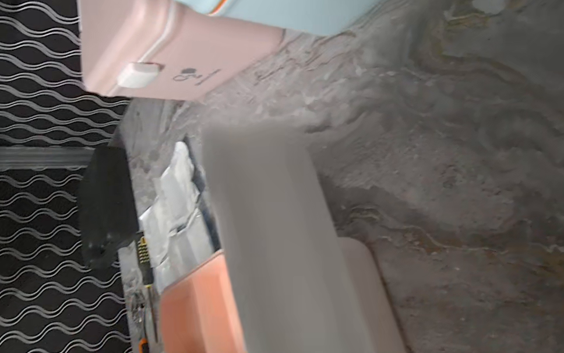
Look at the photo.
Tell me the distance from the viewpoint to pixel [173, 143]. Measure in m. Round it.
around 0.62m
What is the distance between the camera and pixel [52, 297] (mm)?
around 791mm
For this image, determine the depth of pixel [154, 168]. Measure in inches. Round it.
around 27in
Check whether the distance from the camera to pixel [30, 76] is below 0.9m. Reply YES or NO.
YES
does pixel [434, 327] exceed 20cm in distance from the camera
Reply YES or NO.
YES
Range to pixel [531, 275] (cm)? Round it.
around 25cm
